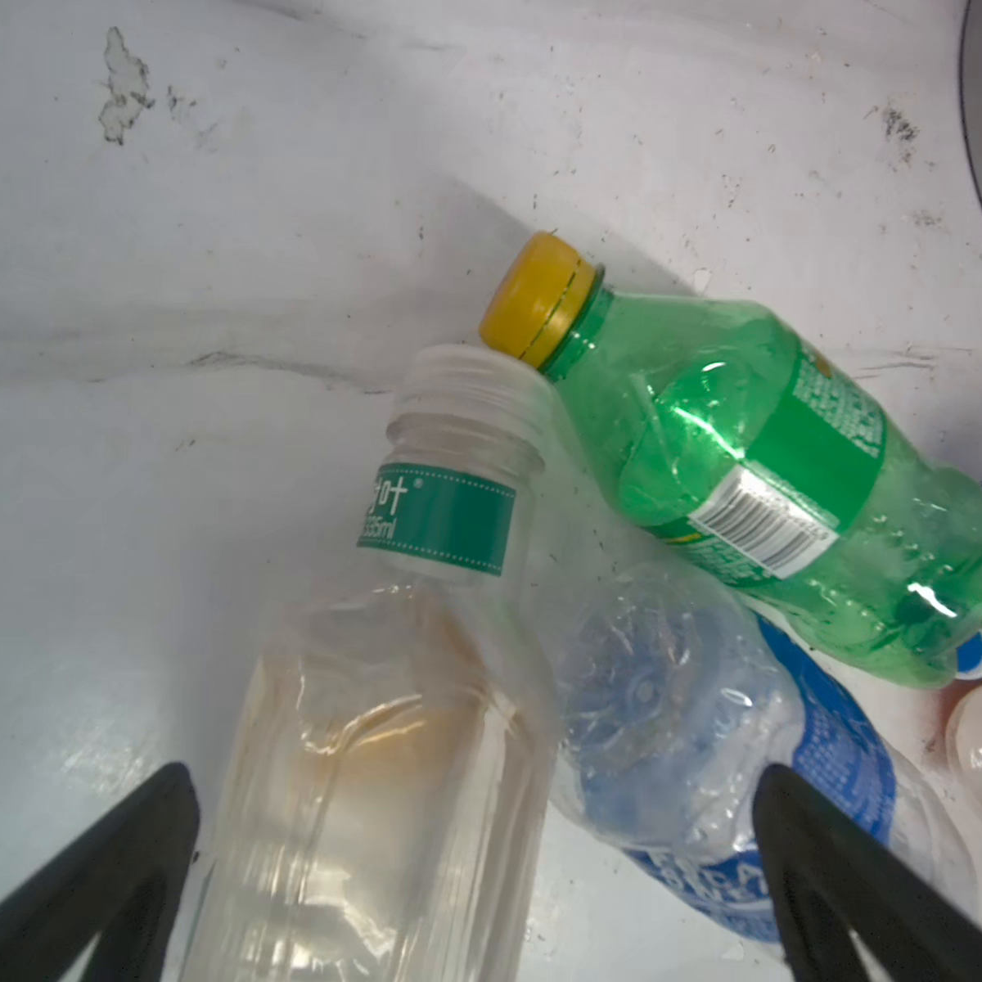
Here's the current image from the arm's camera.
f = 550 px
(1) Seen from the wrist camera, if the arm fetches the green bottle at pixel (748, 455) and brings it back to the gripper's starting point, is the trip back a move to the left?
Solution: Yes
(2) Were the photo reflected across its vertical midline, where would the green bottle at pixel (748, 455) end up, left or right?
Solution: Left
